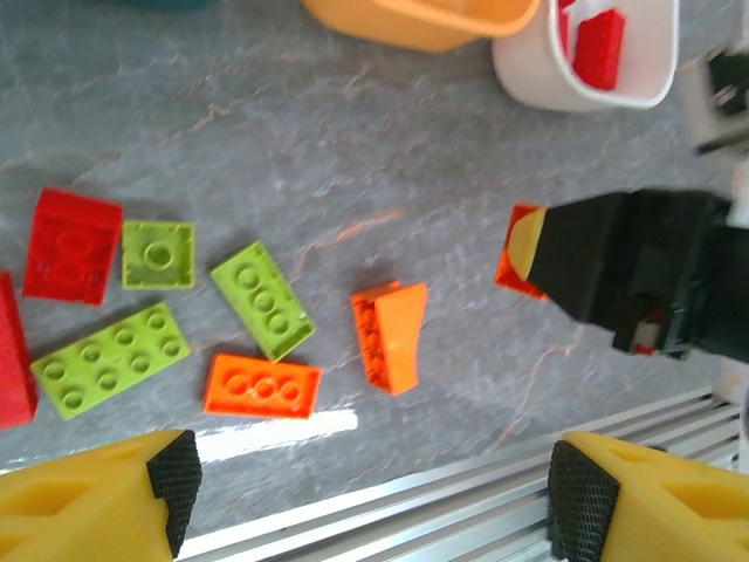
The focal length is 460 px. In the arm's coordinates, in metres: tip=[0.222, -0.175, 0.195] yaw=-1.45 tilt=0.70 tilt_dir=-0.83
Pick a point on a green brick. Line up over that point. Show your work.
Green brick: pixel (265, 301)
Spot straight below the gripper: (184, 330)
Gap right in the image: about 0.043 m
Gap up in the image: about 0.014 m
Image right, in the arm's axes = (cos(yaw), sin(yaw)) = (cos(-1.45), sin(-1.45)) = (0.121, -0.993)
Image up, in the arm's axes = (-sin(yaw), cos(yaw)) = (0.993, 0.121)
Move = gap right * image right + gap up * image up = 0.043 * (0.121, -0.993) + 0.014 * (0.993, 0.121) = (0.019, -0.041) m
Goal = tip + move = (0.222, -0.175) + (0.019, -0.041) = (0.241, -0.216) m
Length of the move = sqrt(0.019^2 + (-0.041)^2) = 0.045 m
Lined up before moving (within 0.02 m)? 0.045 >= 0.02, so no
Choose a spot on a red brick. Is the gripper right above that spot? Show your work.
Red brick: pixel (73, 245)
Spot straight below the gripper: (184, 330)
Gap right in the image: about -0.050 m
Gap up in the image: about 0.046 m
Image right, in the arm's axes = (cos(yaw), sin(yaw)) = (cos(-1.45), sin(-1.45)) = (0.121, -0.993)
Image up, in the arm's axes = (-sin(yaw), cos(yaw)) = (0.993, 0.121)
Move = gap right * image right + gap up * image up = -0.050 * (0.121, -0.993) + 0.046 * (0.993, 0.121) = (0.040, 0.055) m
Goal = tip + move = (0.222, -0.175) + (0.040, 0.055) = (0.262, -0.120) m
Length of the move = sqrt(0.040^2 + 0.055^2) = 0.068 m
Lined up (within 0.02 m)? 0.068 >= 0.02, so no
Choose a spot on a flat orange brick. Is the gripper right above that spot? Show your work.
Flat orange brick: pixel (262, 388)
Spot straight below the gripper: (184, 330)
Gap right in the image: about 0.040 m
Gap up in the image: about -0.036 m
Image right, in the arm's axes = (cos(yaw), sin(yaw)) = (cos(-1.45), sin(-1.45)) = (0.121, -0.993)
Image up, in the arm's axes = (-sin(yaw), cos(yaw)) = (0.993, 0.121)
Move = gap right * image right + gap up * image up = 0.040 * (0.121, -0.993) + (-0.036) * (0.993, 0.121) = (-0.031, -0.044) m
Goal = tip + move = (0.222, -0.175) + (-0.031, -0.044) = (0.191, -0.219) m
Length of the move = sqrt((-0.031)^2 + (-0.044)^2) = 0.054 m
Lined up (within 0.02 m)? 0.054 >= 0.02, so no
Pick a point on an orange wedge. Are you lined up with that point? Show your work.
Orange wedge: pixel (393, 337)
Spot straight below the gripper: (184, 330)
Gap right in the image: about 0.115 m
Gap up in the image: about -0.012 m
Image right, in the arm's axes = (cos(yaw), sin(yaw)) = (cos(-1.45), sin(-1.45)) = (0.121, -0.993)
Image up, in the arm's axes = (-sin(yaw), cos(yaw)) = (0.993, 0.121)
Move = gap right * image right + gap up * image up = 0.115 * (0.121, -0.993) + (-0.012) * (0.993, 0.121) = (0.002, -0.116) m
Goal = tip + move = (0.222, -0.175) + (0.002, -0.116) = (0.224, -0.291) m
Length of the move = sqrt(0.002^2 + (-0.116)^2) = 0.116 m
Lined up (within 0.02 m)? 0.116 >= 0.02, so no
